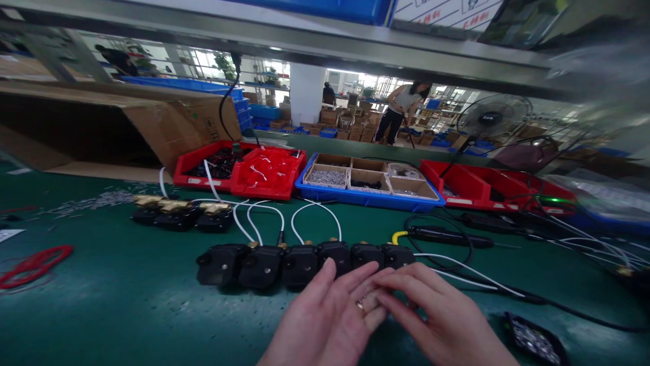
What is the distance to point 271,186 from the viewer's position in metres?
0.457

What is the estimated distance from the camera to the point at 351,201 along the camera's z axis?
476mm

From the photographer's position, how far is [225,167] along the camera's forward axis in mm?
513

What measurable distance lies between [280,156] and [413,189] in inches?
18.94

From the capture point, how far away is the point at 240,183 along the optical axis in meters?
0.449

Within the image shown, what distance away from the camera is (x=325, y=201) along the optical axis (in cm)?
49.5

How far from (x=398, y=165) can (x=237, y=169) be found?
54.9 centimetres

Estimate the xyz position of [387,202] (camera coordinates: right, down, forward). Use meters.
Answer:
(0.185, 0.074, 0.461)

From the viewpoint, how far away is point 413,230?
1.288 feet

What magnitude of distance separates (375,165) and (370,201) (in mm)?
263

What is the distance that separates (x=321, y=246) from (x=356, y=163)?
466mm

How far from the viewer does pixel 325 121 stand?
345.0 cm

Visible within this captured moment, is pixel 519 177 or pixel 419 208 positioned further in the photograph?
pixel 519 177

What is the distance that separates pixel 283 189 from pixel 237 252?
219 millimetres

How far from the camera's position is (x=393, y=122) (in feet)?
8.180

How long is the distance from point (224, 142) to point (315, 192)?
423 mm

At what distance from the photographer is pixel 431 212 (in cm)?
47.2

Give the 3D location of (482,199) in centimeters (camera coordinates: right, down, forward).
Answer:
(51.7, 7.1, 49.1)

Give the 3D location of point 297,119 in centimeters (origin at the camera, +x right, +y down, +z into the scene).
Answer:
(-55.1, -170.5, 334.4)
